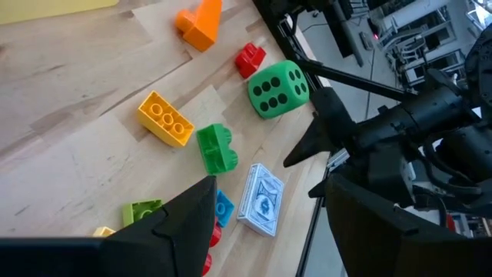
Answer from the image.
To slip past the yellow block seen at (x=164, y=119) without contact, should the gripper travel along the left or right part of the frame? right
Which side of the orange wedge is its near side to the gripper, right or left, as the camera sees it? right
If the green dotted die seen at (x=278, y=89) drifted to the left in the image, would it gain clearance from the orange wedge? no
If a vertical line swept across the image from left to right, which would it hit last: the green dotted die seen at (x=278, y=89) or the yellow block seen at (x=164, y=119)? the green dotted die
If you convert top-origin pixel y to y-up coordinates using y' = height - y, which has the smaller y', the orange wedge or the green dotted die seen at (x=278, y=89)? the green dotted die
